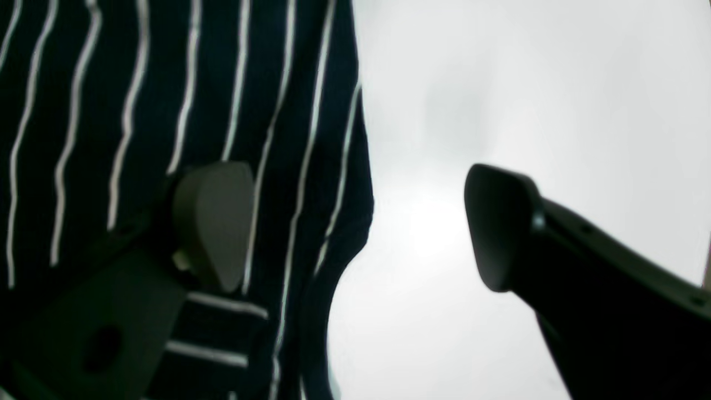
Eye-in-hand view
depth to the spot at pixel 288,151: 18.4 centimeters
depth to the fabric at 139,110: 16.7 centimeters
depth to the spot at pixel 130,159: 16.9 centimeters
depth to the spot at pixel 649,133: 24.6 centimeters
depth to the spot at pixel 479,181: 8.9 centimeters
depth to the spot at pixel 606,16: 22.5 centimeters
